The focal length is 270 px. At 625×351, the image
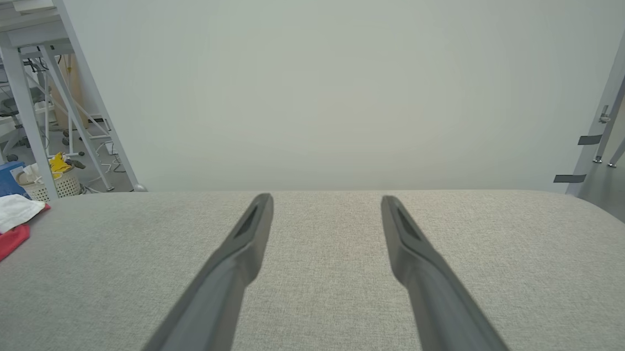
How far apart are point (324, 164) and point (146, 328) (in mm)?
503

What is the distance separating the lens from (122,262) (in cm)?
34.2

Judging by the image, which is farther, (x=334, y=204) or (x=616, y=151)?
(x=616, y=151)

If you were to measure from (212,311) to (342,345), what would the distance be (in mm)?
204

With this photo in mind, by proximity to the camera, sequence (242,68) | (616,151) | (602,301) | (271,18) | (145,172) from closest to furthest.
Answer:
1. (602,301)
2. (271,18)
3. (242,68)
4. (145,172)
5. (616,151)

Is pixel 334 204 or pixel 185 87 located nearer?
pixel 334 204

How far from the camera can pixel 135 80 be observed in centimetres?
68.7

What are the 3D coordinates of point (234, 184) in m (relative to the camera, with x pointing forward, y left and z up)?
(0.779, 0.224, -0.027)

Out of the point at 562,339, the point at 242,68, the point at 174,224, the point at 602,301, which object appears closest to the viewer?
the point at 562,339

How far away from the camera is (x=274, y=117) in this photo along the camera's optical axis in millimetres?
655

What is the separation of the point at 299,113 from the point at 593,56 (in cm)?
58.1

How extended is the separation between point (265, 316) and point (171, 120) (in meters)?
0.64

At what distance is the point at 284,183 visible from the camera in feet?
2.43

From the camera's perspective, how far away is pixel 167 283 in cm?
30.3

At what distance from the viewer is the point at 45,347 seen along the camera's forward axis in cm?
24.7

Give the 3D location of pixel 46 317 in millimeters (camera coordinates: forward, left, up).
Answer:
(278, 286, -152)

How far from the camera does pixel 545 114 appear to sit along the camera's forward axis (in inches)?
21.01

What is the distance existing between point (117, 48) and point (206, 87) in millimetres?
243

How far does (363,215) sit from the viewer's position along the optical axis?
0.40m

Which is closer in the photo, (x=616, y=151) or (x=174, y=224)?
(x=174, y=224)

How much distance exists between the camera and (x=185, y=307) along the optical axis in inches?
2.48

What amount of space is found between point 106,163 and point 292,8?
1.89 m

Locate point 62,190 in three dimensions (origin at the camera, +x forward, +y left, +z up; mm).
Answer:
(1289, 1217, -72)
